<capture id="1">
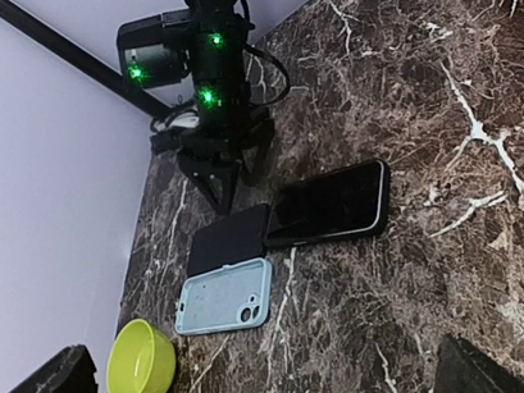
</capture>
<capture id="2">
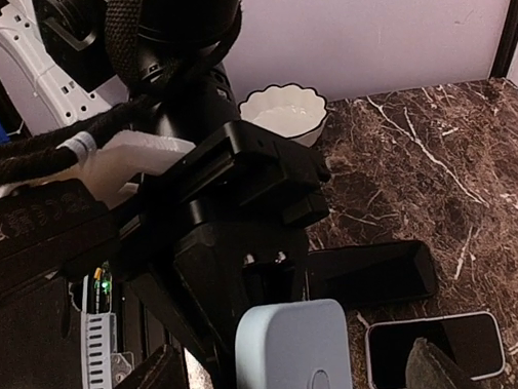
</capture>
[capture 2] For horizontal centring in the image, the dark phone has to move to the left.
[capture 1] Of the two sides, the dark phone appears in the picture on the right.
